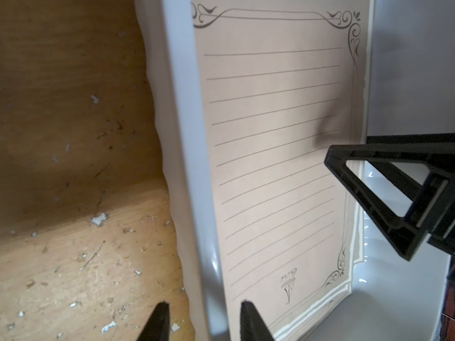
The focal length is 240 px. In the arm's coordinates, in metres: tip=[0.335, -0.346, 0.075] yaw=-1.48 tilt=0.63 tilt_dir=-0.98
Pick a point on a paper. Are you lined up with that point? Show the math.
Paper: pixel (284, 49)
Going straight down, the gripper lands at: (200, 313)
Error right in the picture ≈ 0.094 m
Error up in the picture ≈ 0.115 m
Picture right, in the arm's axes = (cos(yaw), sin(yaw)) = (cos(-1.48), sin(-1.48)) = (0.091, -0.996)
Picture up, in the arm's axes = (-sin(yaw), cos(yaw)) = (0.996, 0.091)
Move = error right × picture right + error up × picture up = 0.094 × (0.091, -0.996) + 0.115 × (0.996, 0.091) = (0.123, -0.083) m
Target = tip + move = (0.335, -0.346) + (0.123, -0.083) = (0.458, -0.429) m
Length of the move = √(0.123² + (-0.083)²) = 0.148 m
Lined up (within 0.02 m)? 0.148 ≥ 0.02, so no
